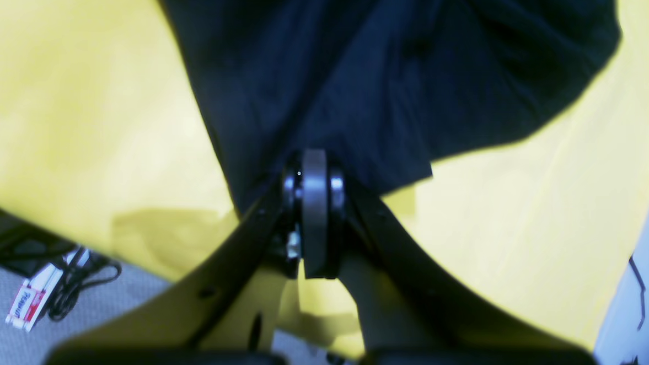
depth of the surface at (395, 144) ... 0.194 m
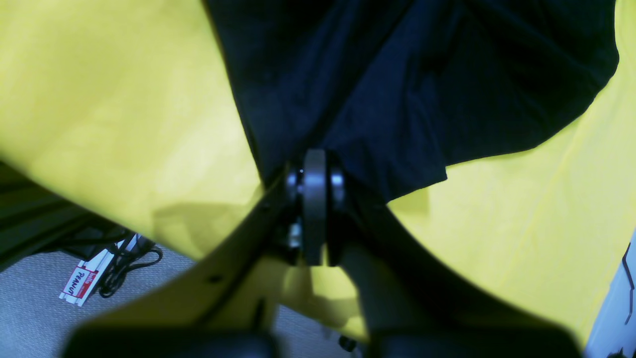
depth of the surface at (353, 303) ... 0.191 m
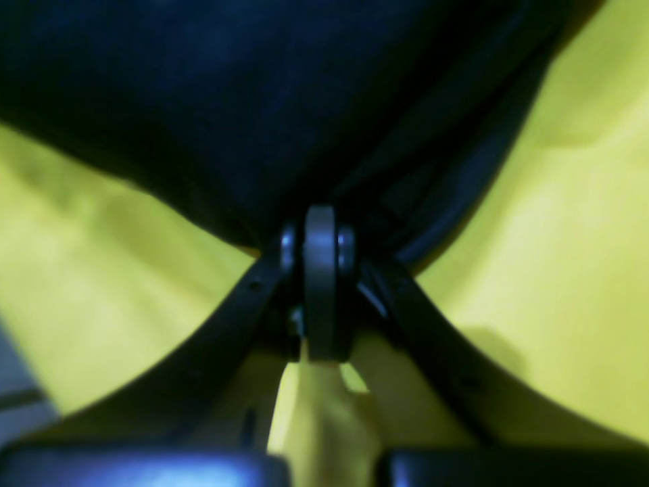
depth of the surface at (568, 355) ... 0.111 m
